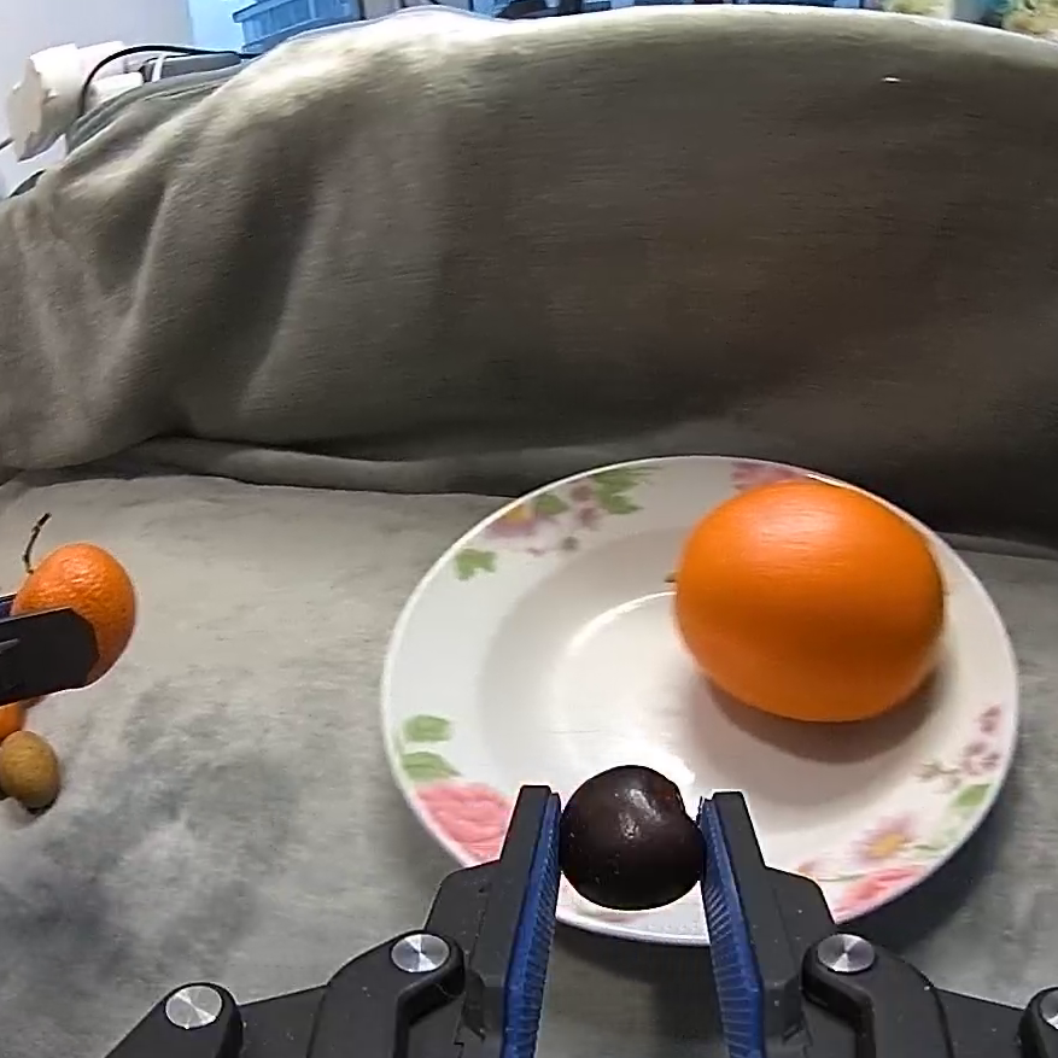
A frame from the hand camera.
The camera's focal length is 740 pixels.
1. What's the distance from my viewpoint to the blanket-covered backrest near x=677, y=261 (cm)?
23.2 centimeters
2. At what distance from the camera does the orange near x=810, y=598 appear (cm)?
17.9 centimeters
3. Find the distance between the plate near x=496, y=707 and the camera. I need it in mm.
216 millimeters
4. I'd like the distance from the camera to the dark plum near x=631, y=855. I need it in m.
0.110 meters
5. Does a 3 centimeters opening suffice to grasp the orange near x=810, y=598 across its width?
no
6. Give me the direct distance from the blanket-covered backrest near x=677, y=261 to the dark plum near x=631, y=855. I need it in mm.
201 millimeters
